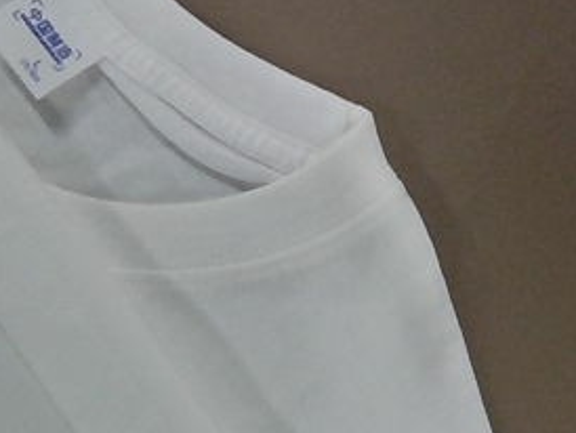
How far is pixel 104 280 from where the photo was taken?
0.950 ft

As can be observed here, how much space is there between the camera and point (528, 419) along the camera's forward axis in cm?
28.4

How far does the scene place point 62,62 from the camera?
28.7 cm

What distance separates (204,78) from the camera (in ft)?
0.932

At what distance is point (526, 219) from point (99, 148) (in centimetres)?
12.7

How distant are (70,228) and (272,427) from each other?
0.271 feet

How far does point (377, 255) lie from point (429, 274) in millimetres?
16

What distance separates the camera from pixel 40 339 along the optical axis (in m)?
0.292

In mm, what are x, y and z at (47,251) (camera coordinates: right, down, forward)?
(-72, 10, 291)

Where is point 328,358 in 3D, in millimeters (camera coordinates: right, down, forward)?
(12, 40, 284)

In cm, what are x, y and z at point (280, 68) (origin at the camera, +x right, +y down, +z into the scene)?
(-0.2, -4.4, 28.5)

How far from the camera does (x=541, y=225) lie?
0.284 m

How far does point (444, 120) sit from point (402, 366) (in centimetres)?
7.2

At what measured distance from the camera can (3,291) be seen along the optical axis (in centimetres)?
29.2

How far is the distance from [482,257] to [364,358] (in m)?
0.044

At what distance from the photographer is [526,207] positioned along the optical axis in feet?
0.932

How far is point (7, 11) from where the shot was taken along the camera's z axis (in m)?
0.286

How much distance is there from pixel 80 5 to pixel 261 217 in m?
0.083
